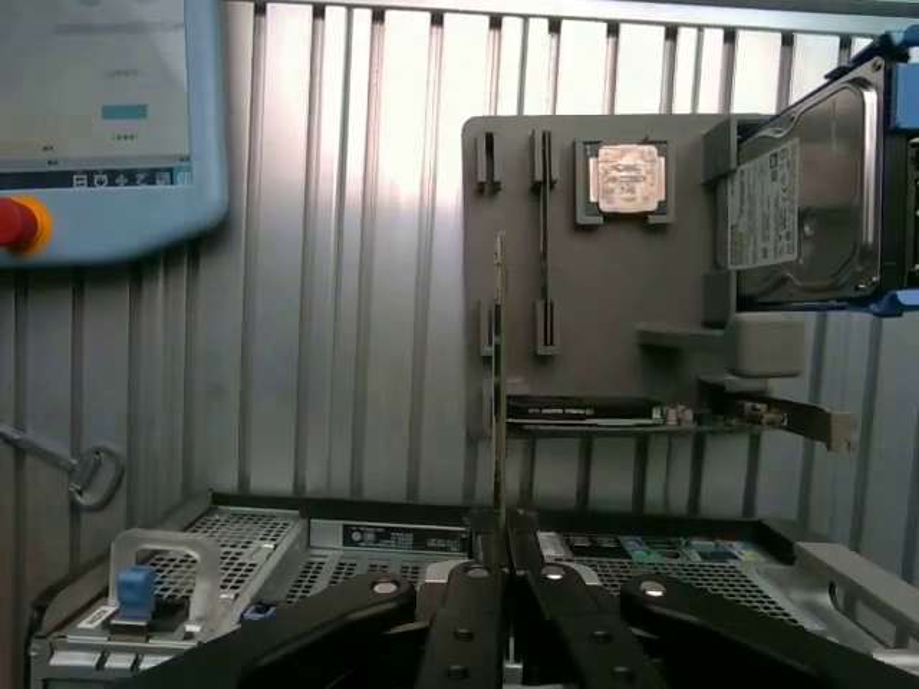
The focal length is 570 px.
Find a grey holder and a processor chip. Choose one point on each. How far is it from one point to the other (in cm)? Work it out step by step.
Grey holder: at (132, 541), depth ~ 25.8 cm
Processor chip: at (629, 168), depth ~ 36.3 cm
Gap across the image ~ 33.2 cm
Depth gap = 36.3 - 25.8 = 10.5 cm
Total distance = sqrt(gap across the image**2 + depth gap**2) = sqrt(33.2**2 + 10.5**2) = 34.8 cm
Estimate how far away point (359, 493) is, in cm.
39.2
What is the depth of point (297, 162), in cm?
38.3
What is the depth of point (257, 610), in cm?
26.0
